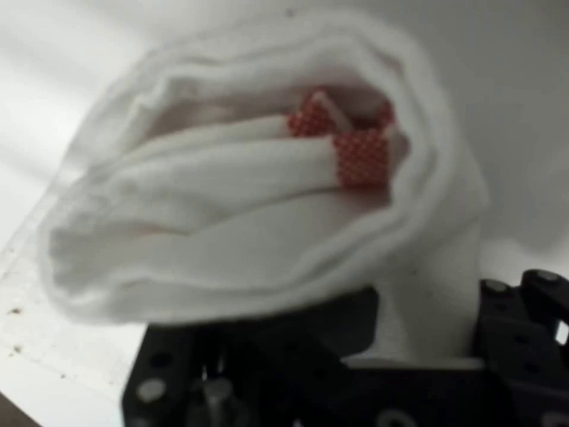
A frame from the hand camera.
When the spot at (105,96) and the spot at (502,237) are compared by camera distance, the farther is the spot at (502,237).
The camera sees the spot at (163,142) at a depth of 0.131 meters.
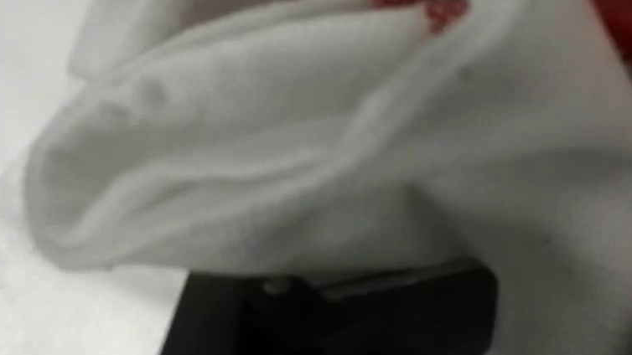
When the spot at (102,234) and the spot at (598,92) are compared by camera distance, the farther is the spot at (102,234).
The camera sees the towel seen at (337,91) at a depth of 0.127 meters.
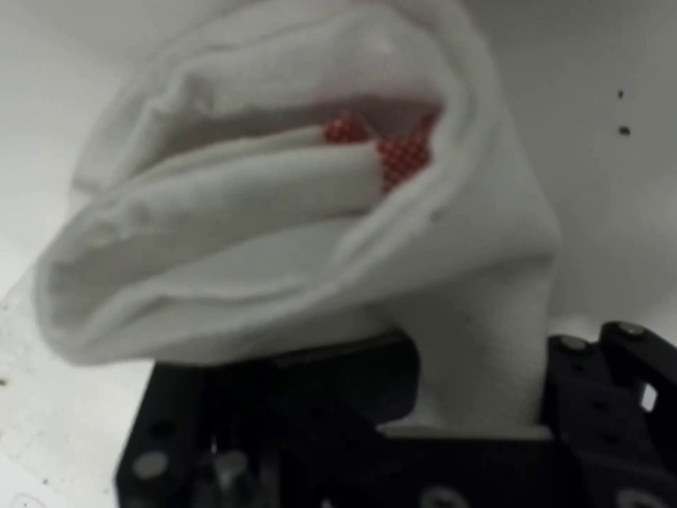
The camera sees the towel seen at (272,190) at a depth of 0.129 meters.
